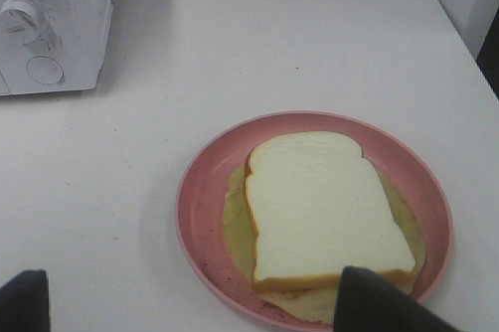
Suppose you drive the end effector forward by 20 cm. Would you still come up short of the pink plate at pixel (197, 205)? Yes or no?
yes
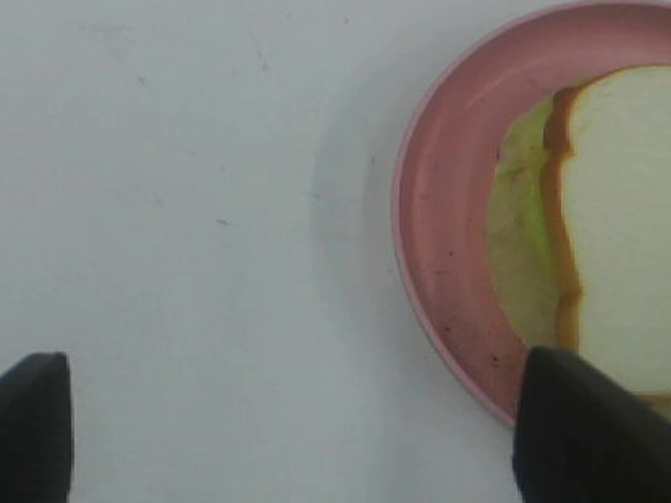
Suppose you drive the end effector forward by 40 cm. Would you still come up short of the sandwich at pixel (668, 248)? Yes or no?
no
